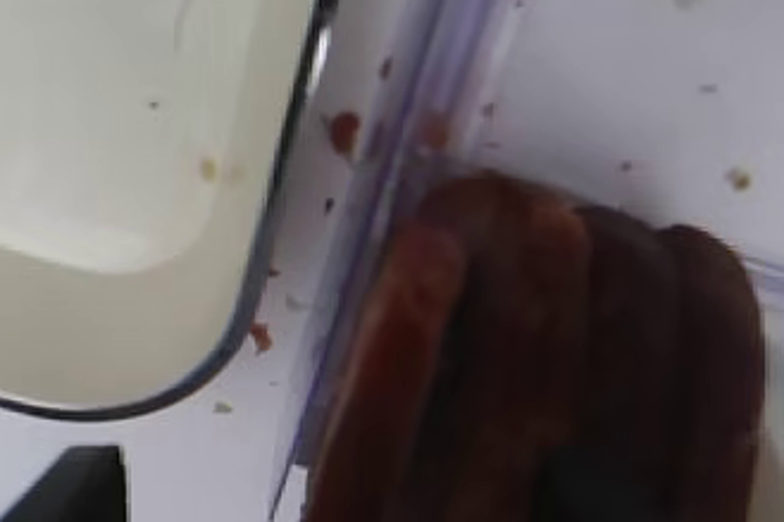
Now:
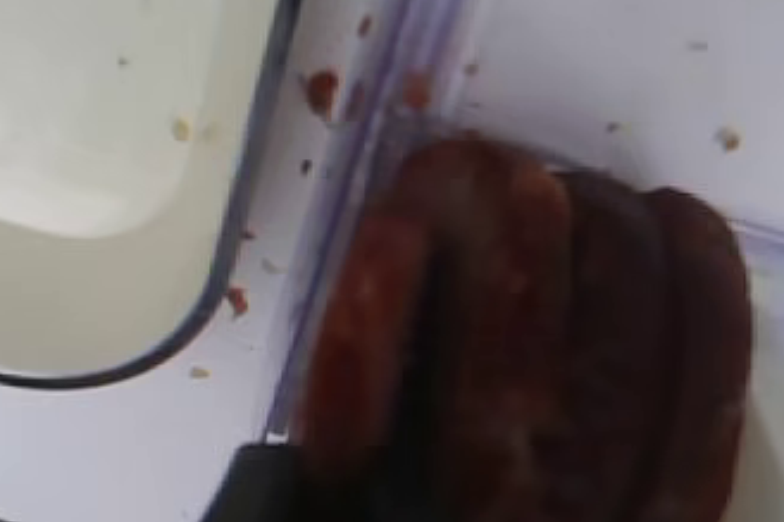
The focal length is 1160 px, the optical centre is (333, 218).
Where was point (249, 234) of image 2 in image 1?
[273, 271]
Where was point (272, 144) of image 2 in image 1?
[296, 182]
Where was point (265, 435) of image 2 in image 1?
[288, 467]
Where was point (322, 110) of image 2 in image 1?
[345, 150]
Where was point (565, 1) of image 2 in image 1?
[579, 45]
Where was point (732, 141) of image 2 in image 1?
[743, 181]
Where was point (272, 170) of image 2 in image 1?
[297, 209]
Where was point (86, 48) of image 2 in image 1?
[119, 90]
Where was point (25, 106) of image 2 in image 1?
[58, 145]
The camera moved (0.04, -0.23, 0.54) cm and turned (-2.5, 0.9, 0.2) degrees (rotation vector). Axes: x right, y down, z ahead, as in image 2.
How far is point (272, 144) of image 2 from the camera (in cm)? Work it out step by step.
Match in image 1: (296, 182)
Lens distortion: small
With the camera's turn undone = (296, 182) rotated by (2.5, -0.9, -0.2) degrees = (277, 131)
Disparity in y = 131 - 144 = -13 px
Pixels from centre = 131 - 218 = -87 px
Depth = (focal length * move down - pixels from centre * move ahead) / disparity = (1160 * (-0.23) - (-87) * 0.54) / (-13) = (-266.8 - (-46.98)) / (-13) = -219.82 / (-13) = 16.9 cm
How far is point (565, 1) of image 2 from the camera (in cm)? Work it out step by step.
Match in image 1: (579, 45)
Lens distortion: small
With the camera's turn undone = (579, 45) rotated by (2.5, -0.9, -0.2) degrees = (561, -7)
Disparity in y = -7 - 1 = -8 px, too small to triangulate
Depth by eye ~ 15.5 cm
